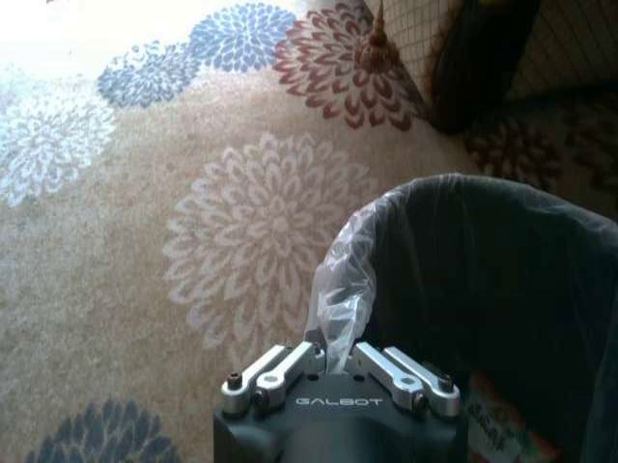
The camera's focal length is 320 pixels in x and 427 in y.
| measured depth of pixel x=106, y=379 | 51cm |
| sensor-to-pixel x=74, y=286 distance | 59cm |
| pixel x=185, y=355 range from camera | 53cm |
| pixel x=166, y=31 z distance from camera | 108cm |
